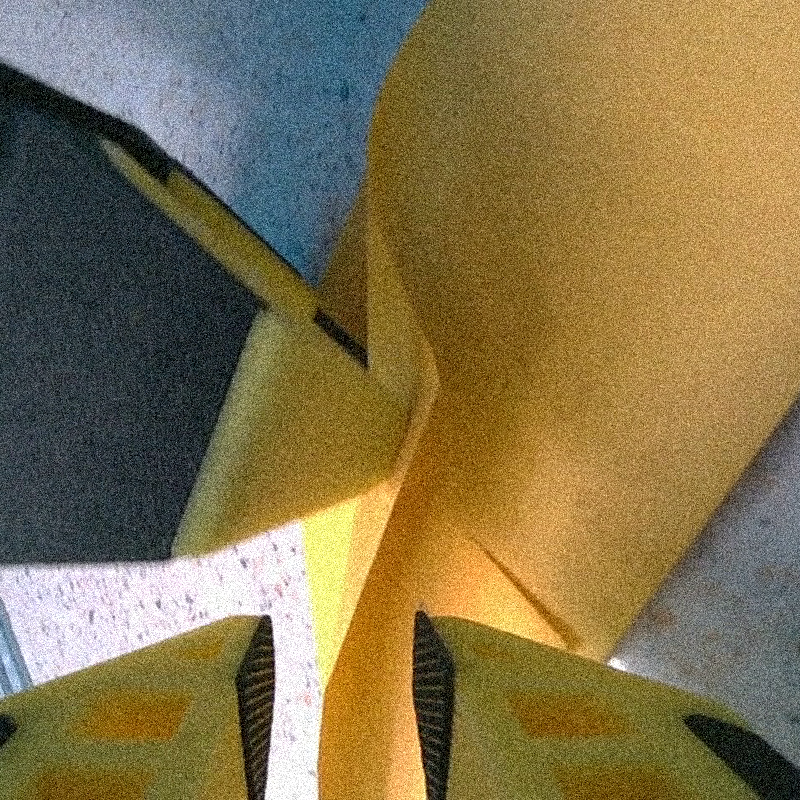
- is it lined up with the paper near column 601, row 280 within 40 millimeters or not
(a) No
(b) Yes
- (a)
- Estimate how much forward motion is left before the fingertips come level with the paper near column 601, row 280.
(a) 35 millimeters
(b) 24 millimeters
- (a)
